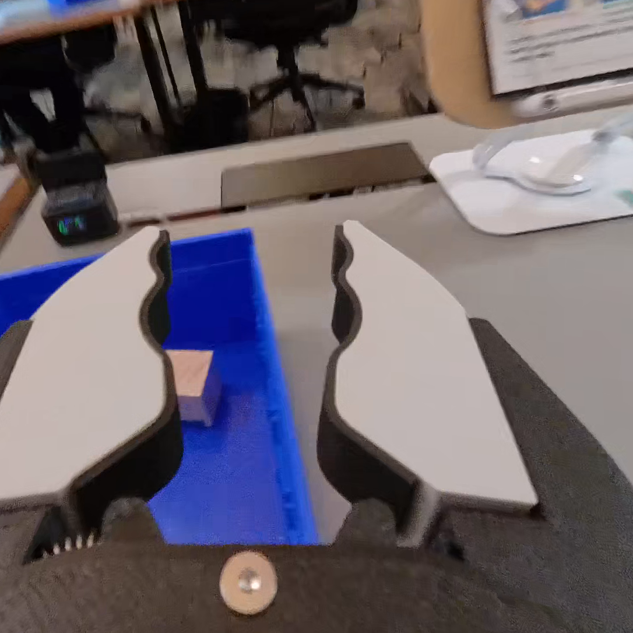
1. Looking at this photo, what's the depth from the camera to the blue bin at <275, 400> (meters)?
0.26 metres
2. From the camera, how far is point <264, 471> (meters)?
0.32 metres
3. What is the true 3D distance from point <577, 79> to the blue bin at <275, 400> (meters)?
0.34 metres
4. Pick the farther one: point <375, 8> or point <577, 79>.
Point <375, 8>
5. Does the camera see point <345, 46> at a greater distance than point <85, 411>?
Yes
